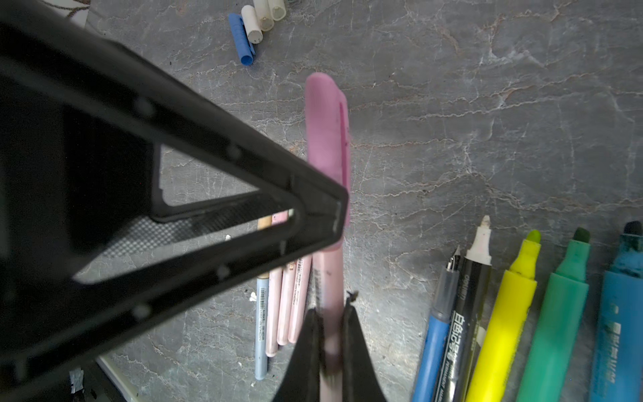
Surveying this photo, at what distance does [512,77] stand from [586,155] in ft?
0.200

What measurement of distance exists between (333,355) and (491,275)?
122 mm

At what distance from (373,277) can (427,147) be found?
97mm

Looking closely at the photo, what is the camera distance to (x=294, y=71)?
0.217 metres

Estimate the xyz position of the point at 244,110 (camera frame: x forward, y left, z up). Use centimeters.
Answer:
(23.7, 8.9, 8.0)

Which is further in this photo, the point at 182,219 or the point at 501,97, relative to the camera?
the point at 501,97

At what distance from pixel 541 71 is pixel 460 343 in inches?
6.46

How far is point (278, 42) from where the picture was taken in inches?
8.98

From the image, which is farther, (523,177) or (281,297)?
(281,297)

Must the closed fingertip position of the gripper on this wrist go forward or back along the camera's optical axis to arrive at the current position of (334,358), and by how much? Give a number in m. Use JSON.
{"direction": "back", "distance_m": 0.021}

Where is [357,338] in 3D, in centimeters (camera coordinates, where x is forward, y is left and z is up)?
(7.1, -0.9, -4.2)

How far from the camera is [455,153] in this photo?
15.7 centimetres

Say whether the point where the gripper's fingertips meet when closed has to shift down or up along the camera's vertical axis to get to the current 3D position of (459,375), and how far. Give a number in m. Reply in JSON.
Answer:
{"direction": "down", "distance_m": 0.049}

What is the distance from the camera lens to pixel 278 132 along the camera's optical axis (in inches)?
8.57

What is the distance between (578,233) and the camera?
0.406ft

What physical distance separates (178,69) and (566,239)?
15.87 inches

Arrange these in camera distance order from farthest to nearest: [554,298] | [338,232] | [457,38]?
[457,38] > [554,298] > [338,232]

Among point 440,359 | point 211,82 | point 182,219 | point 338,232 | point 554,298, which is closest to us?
point 338,232

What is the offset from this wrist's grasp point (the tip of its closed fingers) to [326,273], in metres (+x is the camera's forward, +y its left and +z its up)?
(-0.010, 0.000, 0.022)

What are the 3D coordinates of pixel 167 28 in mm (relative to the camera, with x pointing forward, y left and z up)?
(306, 219, 207)

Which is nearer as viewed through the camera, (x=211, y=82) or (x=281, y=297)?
(x=281, y=297)

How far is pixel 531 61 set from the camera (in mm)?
145

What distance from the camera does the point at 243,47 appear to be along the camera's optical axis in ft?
0.757

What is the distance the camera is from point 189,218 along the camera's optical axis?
8.6 cm

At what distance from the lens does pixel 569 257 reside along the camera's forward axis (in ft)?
0.403

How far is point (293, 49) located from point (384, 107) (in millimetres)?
109

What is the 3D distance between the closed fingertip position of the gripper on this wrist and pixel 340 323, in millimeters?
15
